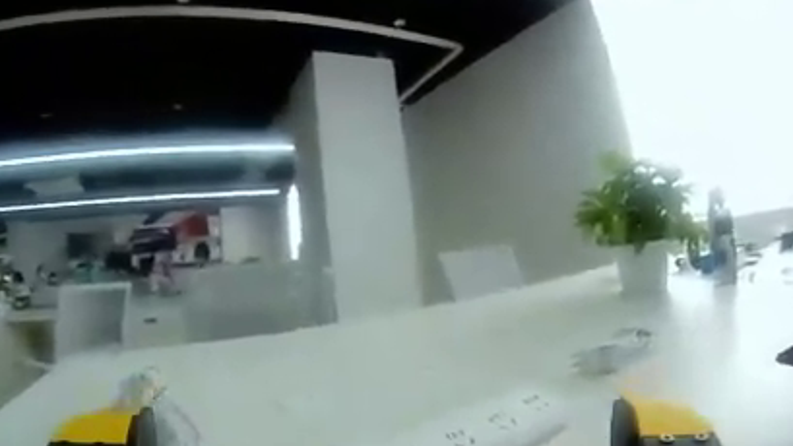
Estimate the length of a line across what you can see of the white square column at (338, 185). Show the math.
Physical span ≈ 84.2 cm
Edges: (300, 190), (408, 176)
Span in the image = sqrt((408 - 300)^2 + (190 - 176)^2) = 109 px
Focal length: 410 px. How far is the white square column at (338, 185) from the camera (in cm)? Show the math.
Distance from the camera = focal length * physical span / span in the image = 410 * 84.2 / 109 = 316.7 cm
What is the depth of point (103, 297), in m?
1.509
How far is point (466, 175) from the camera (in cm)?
326.3
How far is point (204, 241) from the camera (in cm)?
440.6
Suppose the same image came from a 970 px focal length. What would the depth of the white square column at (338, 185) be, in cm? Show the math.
Distance from the camera = focal length * physical span / span in the image = 970 * 84.2 / 109 = 749.3 cm
